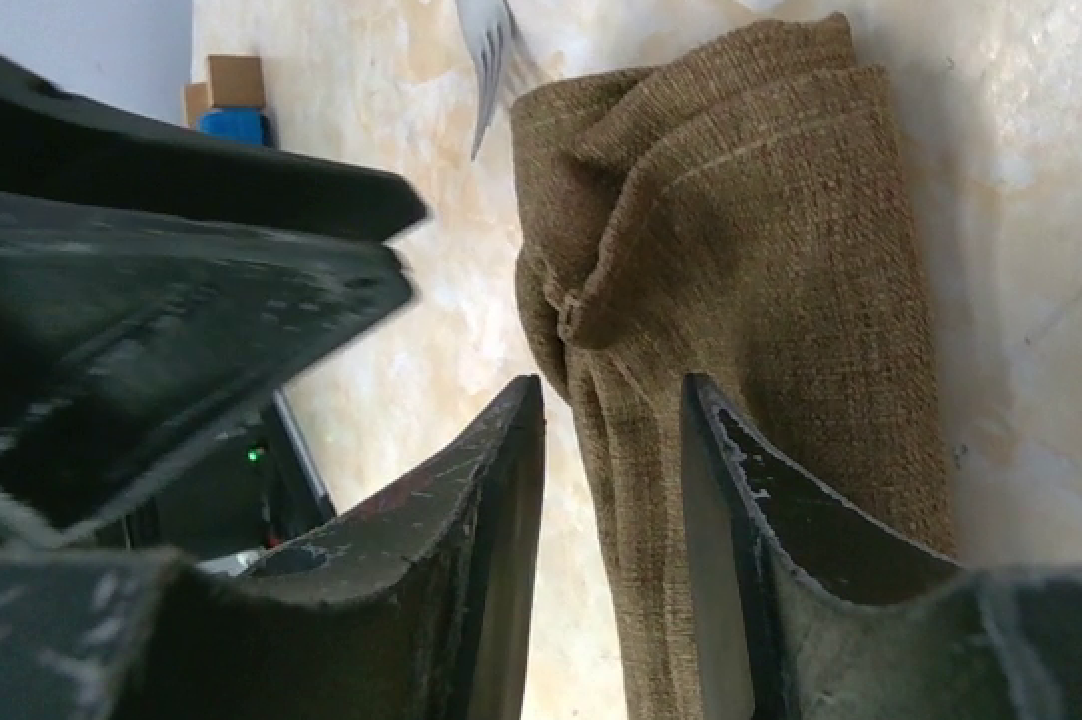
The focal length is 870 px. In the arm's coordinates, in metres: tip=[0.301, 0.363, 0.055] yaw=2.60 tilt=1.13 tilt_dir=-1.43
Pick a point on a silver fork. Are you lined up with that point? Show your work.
Silver fork: at (484, 16)
Going straight down, the gripper lands at: (765, 366)
Error right in the picture ≈ -0.105 m
Error up in the picture ≈ 0.084 m
Picture right, in the arm's axes = (cos(yaw), sin(yaw)) = (cos(2.60), sin(2.60)) = (-0.857, 0.516)
Picture up, in the arm's axes = (-sin(yaw), cos(yaw)) = (-0.516, -0.857)
Move = error right × picture right + error up × picture up = -0.105 × (-0.857, 0.516) + 0.084 × (-0.516, -0.857) = (0.047, -0.126) m
New position = tip + move = (0.301, 0.363) + (0.047, -0.126) = (0.348, 0.237) m
Length of the move = √(0.047² + (-0.126)²) = 0.134 m
Lined up (within 0.02 m)? 0.134 ≥ 0.02, so no
